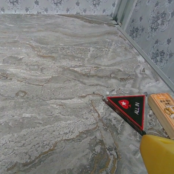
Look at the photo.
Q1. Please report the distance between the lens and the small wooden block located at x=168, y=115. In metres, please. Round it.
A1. About 0.18 m.

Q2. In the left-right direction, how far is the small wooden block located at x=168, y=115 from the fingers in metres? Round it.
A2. 0.13 m to the right.

